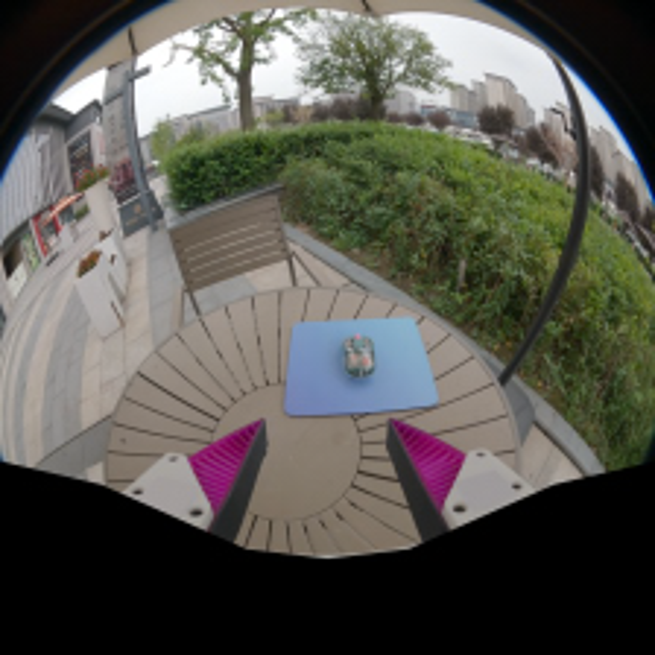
What's the depth of point <194, 223> in this frame?
=> 884 mm
Give an estimate of the distance between point <173, 203> and point <369, 410>.
=> 3554 mm
From where this photo was taken, how far away is point <293, 366>?
=> 471 mm
Tell me the distance from the viewpoint to point <369, 410>.
=> 400 mm
Estimate the real-world distance between point <293, 366> and point <326, 214>.
=> 2119 mm
Compare point <173, 203> with point <241, 258>: which one is closer to the camera?
=> point <241, 258>
Compared with point <326, 214>, is point <337, 323> farther from the camera? Return a boolean.
=> false
How far is point <337, 323> located from point <241, 258>?
=> 654 mm
